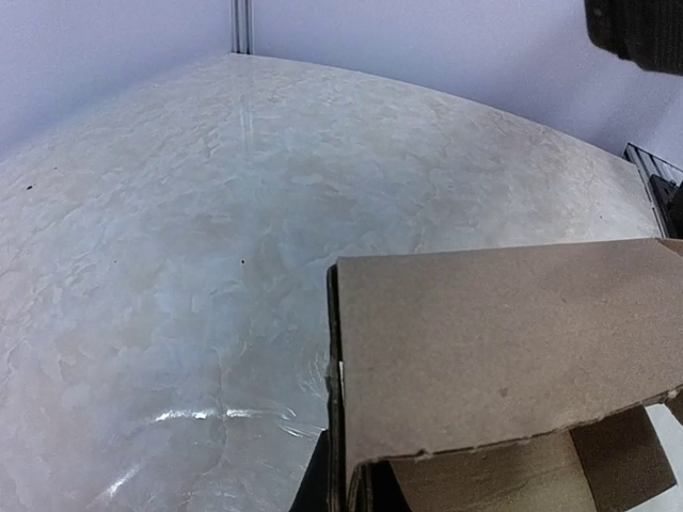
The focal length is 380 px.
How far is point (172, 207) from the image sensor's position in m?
0.266

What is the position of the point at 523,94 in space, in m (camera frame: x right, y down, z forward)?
(0.278, -0.249, 0.497)

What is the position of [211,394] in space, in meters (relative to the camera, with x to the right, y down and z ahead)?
(-0.062, 0.066, 0.165)

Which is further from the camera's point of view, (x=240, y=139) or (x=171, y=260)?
(x=240, y=139)

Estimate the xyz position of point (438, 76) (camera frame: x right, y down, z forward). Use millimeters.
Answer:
(154, -291, 547)

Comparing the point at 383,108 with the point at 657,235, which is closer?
the point at 657,235

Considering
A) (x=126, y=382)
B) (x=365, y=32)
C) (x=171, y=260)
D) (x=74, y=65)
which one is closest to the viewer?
(x=126, y=382)

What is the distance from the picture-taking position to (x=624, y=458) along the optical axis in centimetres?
13.2

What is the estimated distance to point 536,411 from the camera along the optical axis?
0.070m

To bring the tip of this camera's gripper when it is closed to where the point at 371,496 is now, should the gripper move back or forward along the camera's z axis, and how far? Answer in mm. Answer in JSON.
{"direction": "back", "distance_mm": 32}

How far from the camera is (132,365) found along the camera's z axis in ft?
0.557

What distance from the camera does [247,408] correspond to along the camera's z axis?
162 mm

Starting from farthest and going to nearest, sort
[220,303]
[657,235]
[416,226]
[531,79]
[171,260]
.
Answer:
[531,79] > [657,235] > [416,226] > [171,260] > [220,303]

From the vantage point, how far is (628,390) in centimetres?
7.0

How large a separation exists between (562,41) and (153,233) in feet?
1.856

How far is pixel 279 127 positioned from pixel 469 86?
0.339m

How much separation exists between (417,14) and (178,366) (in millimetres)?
578

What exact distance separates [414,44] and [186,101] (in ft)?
1.188

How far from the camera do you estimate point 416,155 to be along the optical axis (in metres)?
0.343

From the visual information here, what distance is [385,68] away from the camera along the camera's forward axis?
22.94 inches

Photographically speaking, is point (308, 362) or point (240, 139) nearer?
point (308, 362)

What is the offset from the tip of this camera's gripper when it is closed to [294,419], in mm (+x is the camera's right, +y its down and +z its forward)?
(-23, 23, 65)

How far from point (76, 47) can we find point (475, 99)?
604 millimetres

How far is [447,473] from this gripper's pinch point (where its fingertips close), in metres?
0.081

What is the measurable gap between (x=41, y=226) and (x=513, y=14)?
624 mm

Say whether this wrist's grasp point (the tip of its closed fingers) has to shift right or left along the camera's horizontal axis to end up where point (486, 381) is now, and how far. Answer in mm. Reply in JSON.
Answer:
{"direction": "right", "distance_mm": 31}

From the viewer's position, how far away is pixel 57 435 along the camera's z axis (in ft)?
0.439
